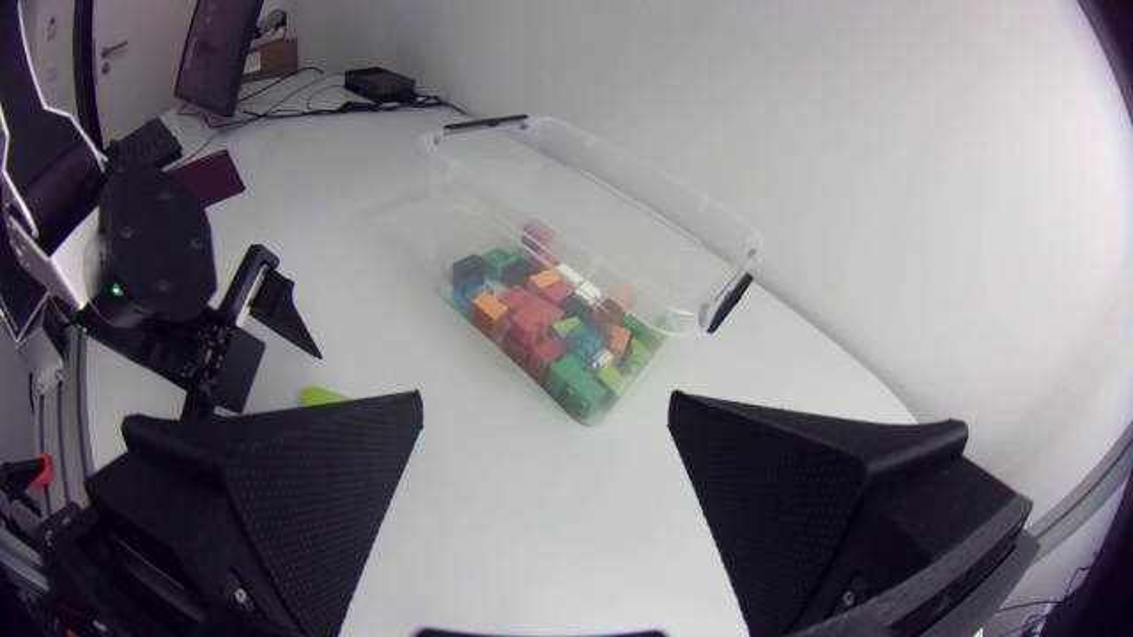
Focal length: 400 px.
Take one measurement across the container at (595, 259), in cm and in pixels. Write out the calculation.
Physical span ≈ 23.6 cm
Edges: (480, 331), (635, 158)
Span in pixels = √((635 − 480)² + (331 − 158)²) = 232 px
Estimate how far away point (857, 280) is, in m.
0.50
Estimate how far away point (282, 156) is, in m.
0.61
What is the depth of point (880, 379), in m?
0.51
